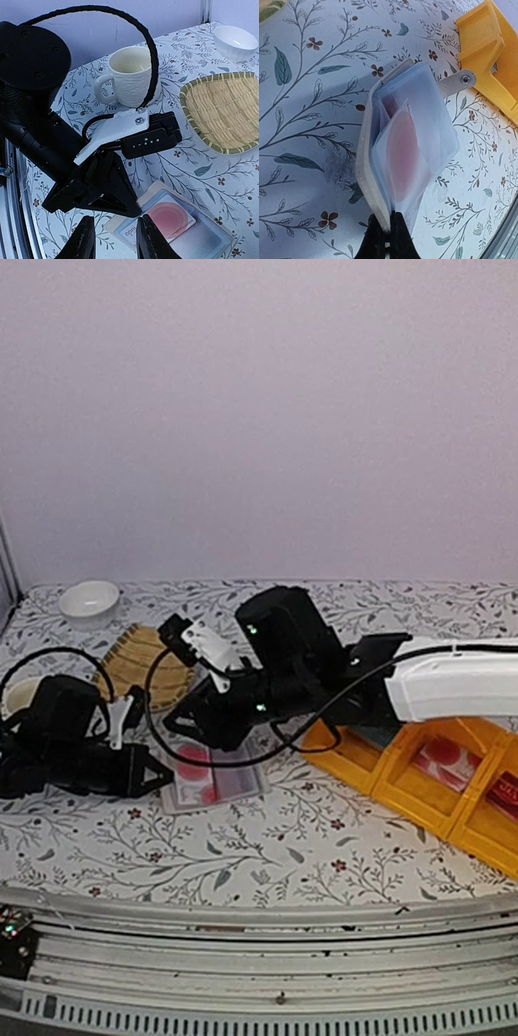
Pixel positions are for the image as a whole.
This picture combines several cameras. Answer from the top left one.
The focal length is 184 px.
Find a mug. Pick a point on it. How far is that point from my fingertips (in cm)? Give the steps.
Where the fingertips would meet: pixel (116, 222), depth ≈ 9.3 cm
Mug: pixel (130, 75), depth ≈ 29.5 cm
Forward = object depth - fingertip depth = 29.5 - 9.3 = 20.2 cm
Right of the fingertips ≈ 2.6 cm
Down from the fingertips ≈ -13.9 cm
Straight-line distance = √(forward² + right² + down²) = √(20.2² + 2.6² + (-13.9)²) = 24.7 cm
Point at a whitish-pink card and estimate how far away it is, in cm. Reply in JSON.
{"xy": [169, 218], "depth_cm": 19.4}
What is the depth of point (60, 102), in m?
0.417
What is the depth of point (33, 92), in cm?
9.9
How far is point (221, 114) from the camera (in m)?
0.303
